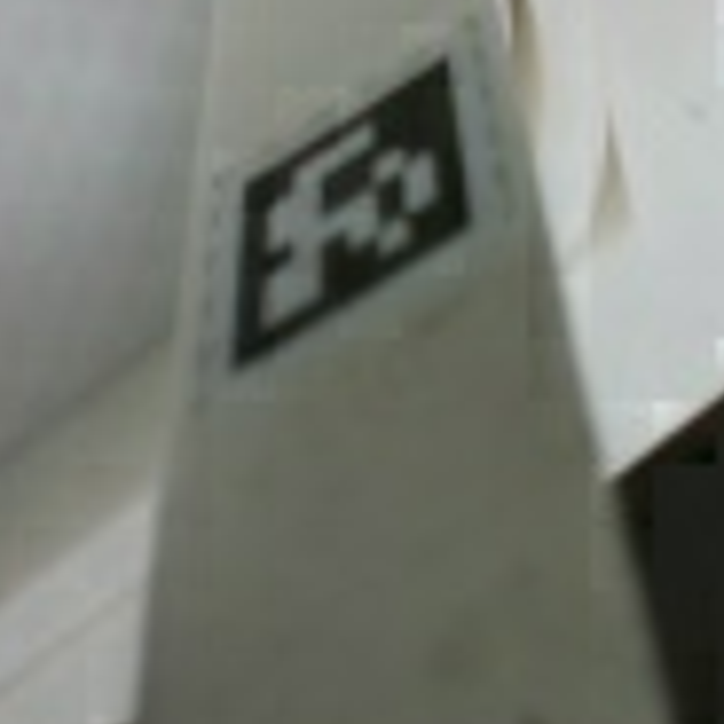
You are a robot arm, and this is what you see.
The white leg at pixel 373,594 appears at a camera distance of 77 mm.
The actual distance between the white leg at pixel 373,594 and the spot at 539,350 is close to 15 mm.
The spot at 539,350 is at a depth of 83 mm.
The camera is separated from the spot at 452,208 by 98 mm.
